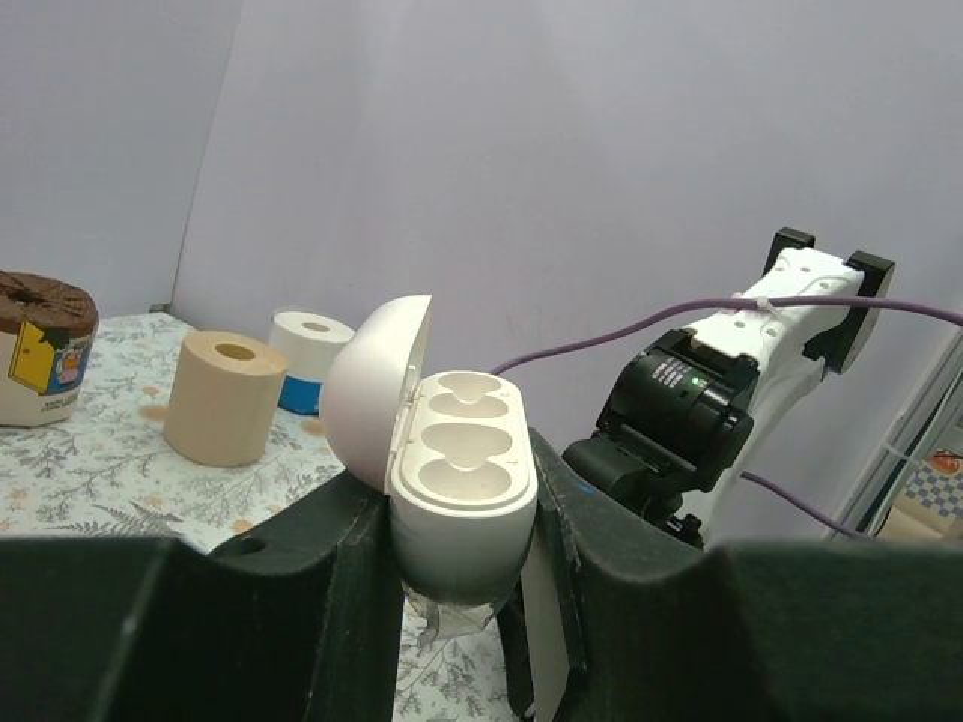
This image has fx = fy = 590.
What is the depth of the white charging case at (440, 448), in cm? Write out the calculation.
True span ≈ 5.5 cm
Endpoints: (368, 319), (516, 583)
Span in pixels = √((516 - 368)² + (583 - 319)²) = 303 px
Distance from the camera = focal length · true span / span in pixels = 590 · 5.5 / 303 = 10.7 cm
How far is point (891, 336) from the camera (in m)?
0.688
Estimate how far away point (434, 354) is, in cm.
85.7
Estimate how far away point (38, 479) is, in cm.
48.9
